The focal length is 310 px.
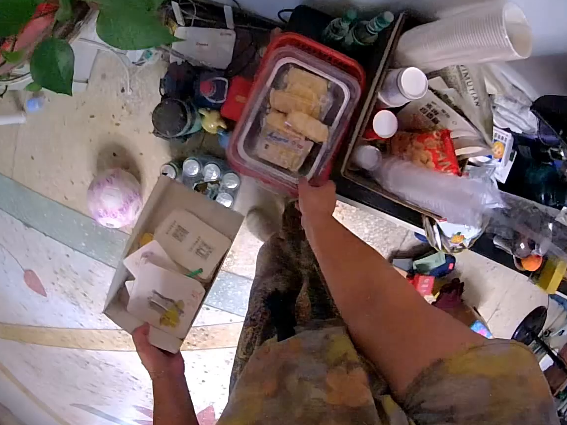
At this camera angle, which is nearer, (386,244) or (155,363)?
(155,363)

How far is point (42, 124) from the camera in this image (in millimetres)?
957

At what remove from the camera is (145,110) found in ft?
3.243

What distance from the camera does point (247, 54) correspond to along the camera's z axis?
0.892 meters

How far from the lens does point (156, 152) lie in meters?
1.024

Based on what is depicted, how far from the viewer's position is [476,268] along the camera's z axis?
1323 millimetres

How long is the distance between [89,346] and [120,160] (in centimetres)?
114.6

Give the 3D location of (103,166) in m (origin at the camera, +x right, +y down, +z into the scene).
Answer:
(-0.702, -0.176, 1.028)

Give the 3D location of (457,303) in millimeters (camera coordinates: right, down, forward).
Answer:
(832, 438, 1230)

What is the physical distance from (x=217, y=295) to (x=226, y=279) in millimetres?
85

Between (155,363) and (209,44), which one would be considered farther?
(209,44)

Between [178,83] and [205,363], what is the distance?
1284 millimetres

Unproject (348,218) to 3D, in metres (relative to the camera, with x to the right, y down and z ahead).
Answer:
(0.249, 0.024, 1.149)

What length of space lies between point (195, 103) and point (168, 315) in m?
0.659

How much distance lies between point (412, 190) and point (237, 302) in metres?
0.986

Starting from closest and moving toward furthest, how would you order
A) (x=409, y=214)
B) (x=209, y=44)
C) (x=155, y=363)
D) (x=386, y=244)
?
(x=155, y=363), (x=409, y=214), (x=209, y=44), (x=386, y=244)

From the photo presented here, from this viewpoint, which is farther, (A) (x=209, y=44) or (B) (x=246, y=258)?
(B) (x=246, y=258)

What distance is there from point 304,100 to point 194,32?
0.673 metres

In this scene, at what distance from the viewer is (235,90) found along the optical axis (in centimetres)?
83.4

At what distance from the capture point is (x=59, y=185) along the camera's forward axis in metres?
1.026

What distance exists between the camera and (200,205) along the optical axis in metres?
0.431

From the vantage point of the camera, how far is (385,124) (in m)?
0.515

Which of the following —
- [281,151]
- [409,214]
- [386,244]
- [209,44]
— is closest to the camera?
[281,151]
